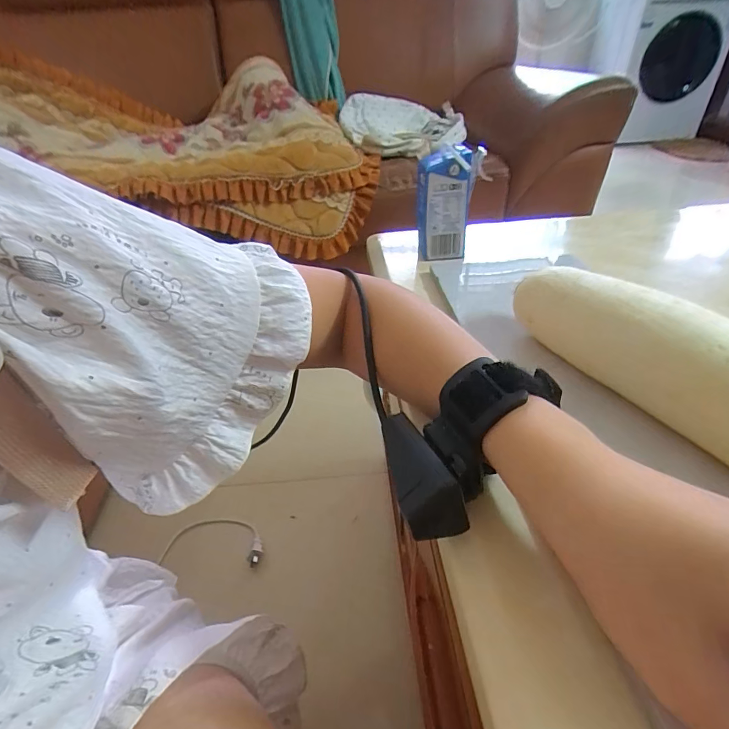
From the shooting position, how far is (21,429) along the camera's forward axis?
0.607ft

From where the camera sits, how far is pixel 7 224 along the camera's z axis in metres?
0.15

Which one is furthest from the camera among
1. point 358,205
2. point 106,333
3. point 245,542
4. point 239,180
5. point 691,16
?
point 691,16

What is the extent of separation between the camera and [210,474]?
0.918 ft

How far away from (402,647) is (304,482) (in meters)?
0.32

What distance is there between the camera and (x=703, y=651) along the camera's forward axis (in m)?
0.12

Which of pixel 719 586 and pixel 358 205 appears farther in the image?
pixel 358 205

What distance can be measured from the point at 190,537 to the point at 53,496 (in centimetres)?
55.9

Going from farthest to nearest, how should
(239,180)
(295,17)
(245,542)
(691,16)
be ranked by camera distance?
1. (691,16)
2. (295,17)
3. (239,180)
4. (245,542)

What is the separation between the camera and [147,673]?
238mm

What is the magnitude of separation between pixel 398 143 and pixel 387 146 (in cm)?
3.0

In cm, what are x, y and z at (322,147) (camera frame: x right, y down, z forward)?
(-10.1, -52.0, 100.0)

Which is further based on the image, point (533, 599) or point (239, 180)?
point (239, 180)

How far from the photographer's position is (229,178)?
0.92 metres

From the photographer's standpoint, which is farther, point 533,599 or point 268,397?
point 268,397

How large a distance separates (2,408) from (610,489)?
0.24 m

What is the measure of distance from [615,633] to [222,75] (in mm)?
1598

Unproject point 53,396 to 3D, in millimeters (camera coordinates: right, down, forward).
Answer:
(-129, 13, 174)

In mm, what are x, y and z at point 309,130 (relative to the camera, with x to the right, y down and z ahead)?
(-129, -552, 987)

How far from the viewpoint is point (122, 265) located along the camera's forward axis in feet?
0.61

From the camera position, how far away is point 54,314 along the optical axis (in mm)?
170

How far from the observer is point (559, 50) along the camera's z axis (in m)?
2.15

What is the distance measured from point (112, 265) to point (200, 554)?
2.061 ft
